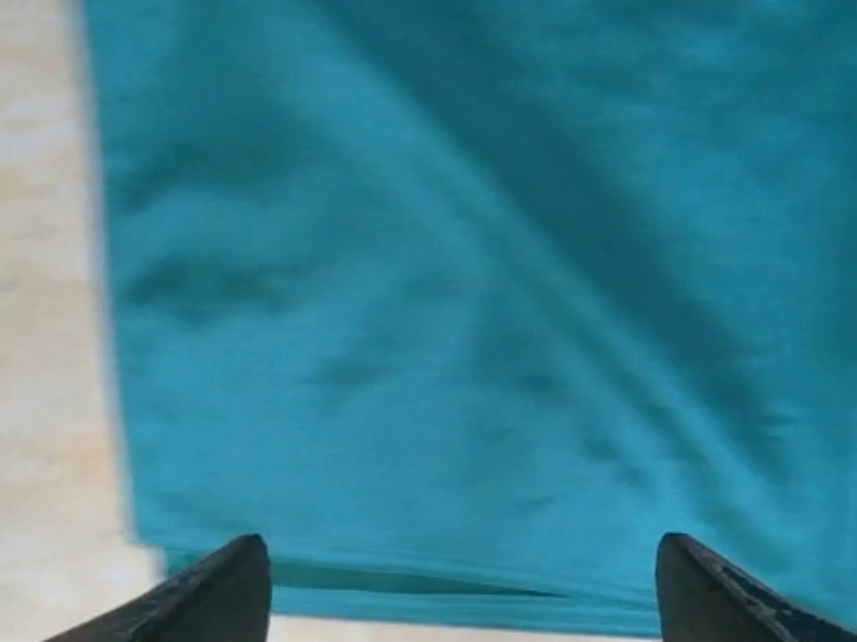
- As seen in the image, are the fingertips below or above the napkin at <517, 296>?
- below
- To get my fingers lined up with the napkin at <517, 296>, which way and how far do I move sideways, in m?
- right by 0.014 m
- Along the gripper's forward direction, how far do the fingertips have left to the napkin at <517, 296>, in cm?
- approximately 10.9 cm
